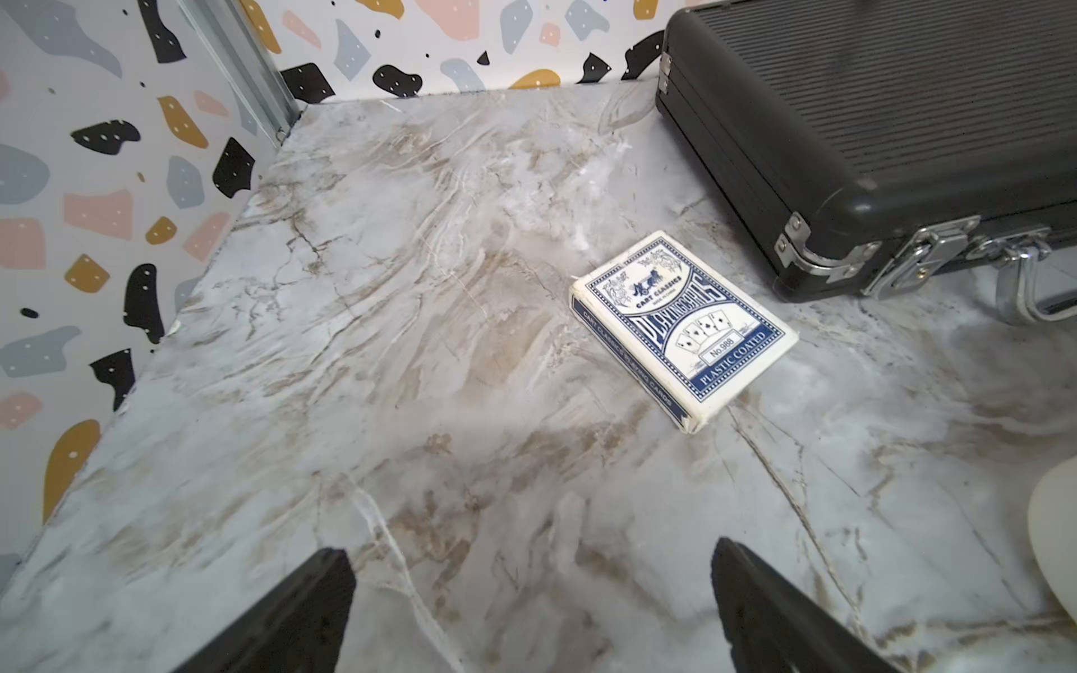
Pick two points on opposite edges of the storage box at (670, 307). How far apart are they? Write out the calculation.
Physical size ≈ 8.8 cm
Opposite edges: (622, 253), (744, 388)
Size in the image = √((744 - 622)² + (388 - 253)²) = 182 px
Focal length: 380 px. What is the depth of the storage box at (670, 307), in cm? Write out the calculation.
Distance = focal length × physical size / size in the image = 380 × 8.8 / 182 = 18.4 cm
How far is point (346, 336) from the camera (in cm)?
22.2
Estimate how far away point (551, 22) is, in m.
0.343
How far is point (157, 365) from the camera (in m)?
0.226
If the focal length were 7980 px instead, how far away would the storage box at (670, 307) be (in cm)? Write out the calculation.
Distance = focal length × physical size / size in the image = 7980 × 8.8 / 182 = 385.8 cm
